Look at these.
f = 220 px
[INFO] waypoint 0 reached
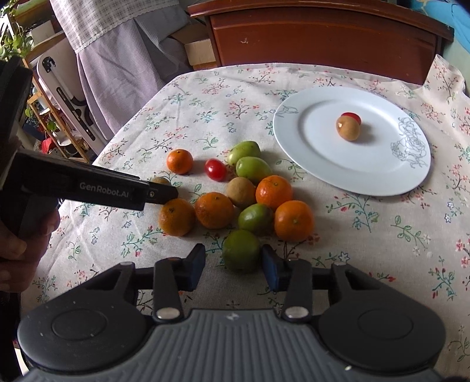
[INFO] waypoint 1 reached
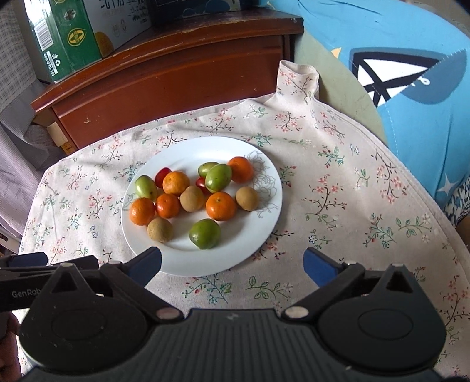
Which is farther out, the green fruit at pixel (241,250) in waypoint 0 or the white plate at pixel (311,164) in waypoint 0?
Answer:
The white plate is deeper.
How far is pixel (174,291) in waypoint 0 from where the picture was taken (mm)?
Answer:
Roughly 69 mm.
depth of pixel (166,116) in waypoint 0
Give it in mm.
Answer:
Its depth is about 343 mm.
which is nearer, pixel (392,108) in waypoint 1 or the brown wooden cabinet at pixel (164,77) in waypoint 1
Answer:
Pixel (392,108) in waypoint 1 is nearer the lens.
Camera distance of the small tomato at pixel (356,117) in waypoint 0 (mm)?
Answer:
Maybe 219 mm.
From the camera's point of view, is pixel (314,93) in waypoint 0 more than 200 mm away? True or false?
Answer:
true
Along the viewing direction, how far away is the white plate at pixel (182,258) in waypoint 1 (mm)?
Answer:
It's roughly 220 mm from the lens.
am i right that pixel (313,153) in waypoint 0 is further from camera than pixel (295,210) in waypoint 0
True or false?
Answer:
true
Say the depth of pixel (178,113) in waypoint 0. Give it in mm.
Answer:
The depth is 343 mm.
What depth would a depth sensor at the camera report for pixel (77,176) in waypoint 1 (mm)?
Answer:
It's about 344 mm away.
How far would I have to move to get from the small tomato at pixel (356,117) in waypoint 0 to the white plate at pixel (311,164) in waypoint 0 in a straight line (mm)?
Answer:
My estimate is 98 mm.
